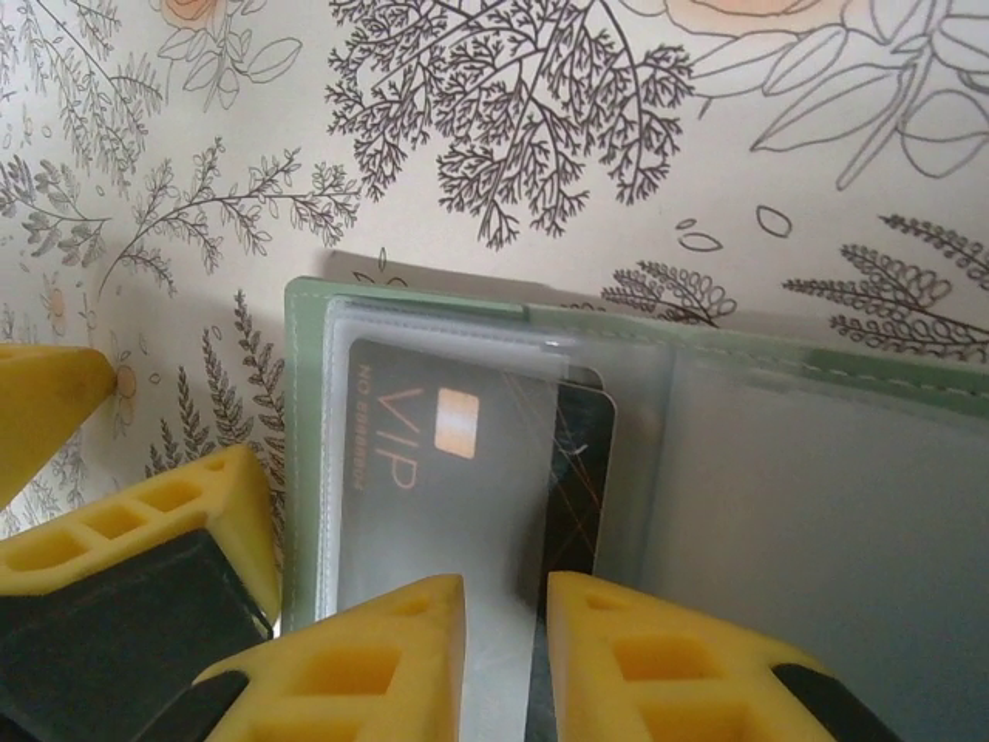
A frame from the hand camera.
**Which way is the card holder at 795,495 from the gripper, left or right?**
Right.

